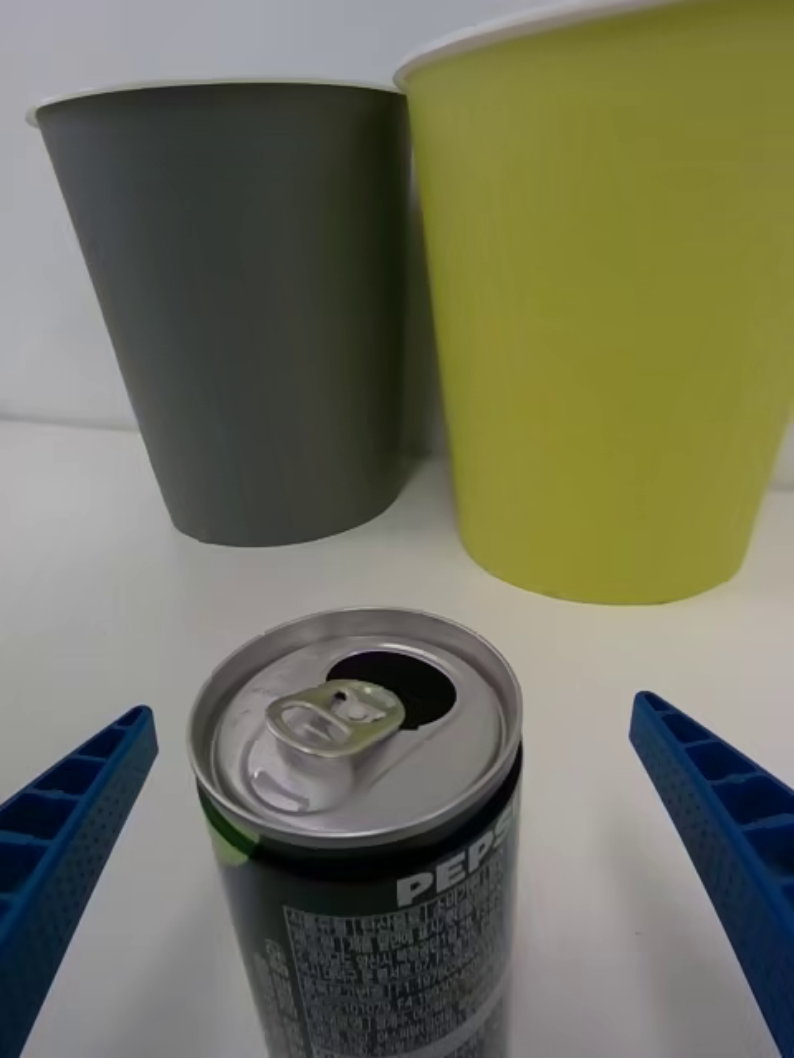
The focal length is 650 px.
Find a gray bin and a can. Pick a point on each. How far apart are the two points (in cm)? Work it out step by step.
Gray bin: pixel (252, 288), depth ≈ 31.1 cm
Can: pixel (363, 817), depth ≈ 8.4 cm
Gap across the image ≈ 16.7 cm
Depth gap = 31.1 - 8.4 = 22.7 cm
Total distance = sqrt(gap across the image^2 + depth gap^2) = sqrt(16.7^2 + 22.7^2) = 28.2 cm
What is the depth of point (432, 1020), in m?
0.100
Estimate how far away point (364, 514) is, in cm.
40.4
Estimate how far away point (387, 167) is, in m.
0.320
